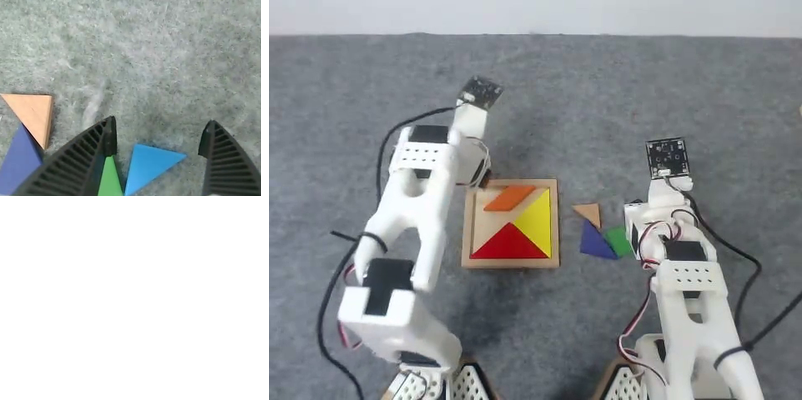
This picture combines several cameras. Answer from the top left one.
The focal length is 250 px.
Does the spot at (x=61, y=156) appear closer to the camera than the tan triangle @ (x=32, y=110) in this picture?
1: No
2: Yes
2
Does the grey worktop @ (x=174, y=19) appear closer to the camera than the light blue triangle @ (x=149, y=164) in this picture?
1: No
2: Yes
1
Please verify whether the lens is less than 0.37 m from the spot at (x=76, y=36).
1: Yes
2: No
1
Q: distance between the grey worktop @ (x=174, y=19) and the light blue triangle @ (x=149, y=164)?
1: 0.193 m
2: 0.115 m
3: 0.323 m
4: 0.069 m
2
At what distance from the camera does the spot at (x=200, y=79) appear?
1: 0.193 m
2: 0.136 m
1
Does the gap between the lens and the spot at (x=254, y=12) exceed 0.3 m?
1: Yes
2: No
2
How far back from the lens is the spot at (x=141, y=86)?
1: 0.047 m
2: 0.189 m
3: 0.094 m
2
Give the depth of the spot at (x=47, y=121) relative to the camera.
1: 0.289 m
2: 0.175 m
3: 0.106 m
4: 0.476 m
2
